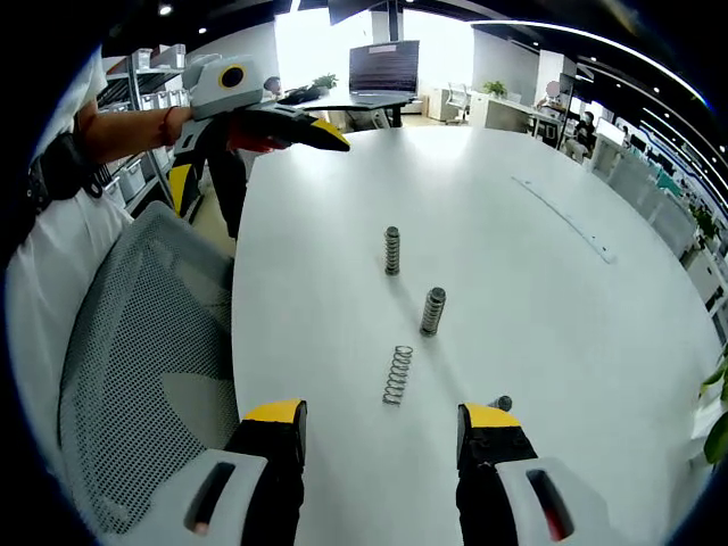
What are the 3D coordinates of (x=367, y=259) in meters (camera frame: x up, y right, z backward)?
(0.037, -0.008, -0.282)

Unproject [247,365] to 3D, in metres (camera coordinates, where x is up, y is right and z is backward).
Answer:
(-0.072, -0.124, -0.203)

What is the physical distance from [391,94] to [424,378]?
934mm

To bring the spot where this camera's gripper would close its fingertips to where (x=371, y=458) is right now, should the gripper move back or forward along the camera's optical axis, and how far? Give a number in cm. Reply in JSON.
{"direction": "forward", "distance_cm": 2.8}

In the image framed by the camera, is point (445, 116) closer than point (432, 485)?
No

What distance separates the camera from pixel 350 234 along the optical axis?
12.32 inches

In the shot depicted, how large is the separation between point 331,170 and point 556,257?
448mm

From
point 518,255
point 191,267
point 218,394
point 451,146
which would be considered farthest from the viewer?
point 451,146

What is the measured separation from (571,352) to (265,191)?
0.56 metres

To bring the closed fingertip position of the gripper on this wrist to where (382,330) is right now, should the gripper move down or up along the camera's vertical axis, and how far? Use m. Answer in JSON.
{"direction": "up", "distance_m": 0.025}

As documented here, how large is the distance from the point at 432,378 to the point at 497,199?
34.4cm

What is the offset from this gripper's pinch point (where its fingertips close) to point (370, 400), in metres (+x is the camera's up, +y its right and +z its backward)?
(-0.028, -0.008, -0.058)

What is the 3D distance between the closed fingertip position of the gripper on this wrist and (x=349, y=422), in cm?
6.8

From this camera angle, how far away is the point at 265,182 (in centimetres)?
44.7

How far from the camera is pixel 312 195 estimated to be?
1.273 feet

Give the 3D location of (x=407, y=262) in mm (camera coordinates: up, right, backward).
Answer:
(34, 38, -278)

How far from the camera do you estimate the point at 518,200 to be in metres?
0.37

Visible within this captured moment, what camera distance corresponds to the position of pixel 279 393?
187 mm

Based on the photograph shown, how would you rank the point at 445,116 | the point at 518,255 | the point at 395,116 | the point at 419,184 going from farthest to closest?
the point at 445,116 → the point at 395,116 → the point at 419,184 → the point at 518,255

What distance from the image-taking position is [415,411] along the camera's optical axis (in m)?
0.18

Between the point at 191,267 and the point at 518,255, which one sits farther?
the point at 518,255

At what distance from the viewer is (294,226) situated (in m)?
0.33

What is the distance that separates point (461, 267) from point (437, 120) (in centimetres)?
451.5

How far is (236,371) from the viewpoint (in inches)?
7.80

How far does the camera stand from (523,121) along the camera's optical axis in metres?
2.64

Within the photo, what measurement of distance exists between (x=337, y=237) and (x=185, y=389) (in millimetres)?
258

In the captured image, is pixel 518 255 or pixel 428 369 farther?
pixel 518 255
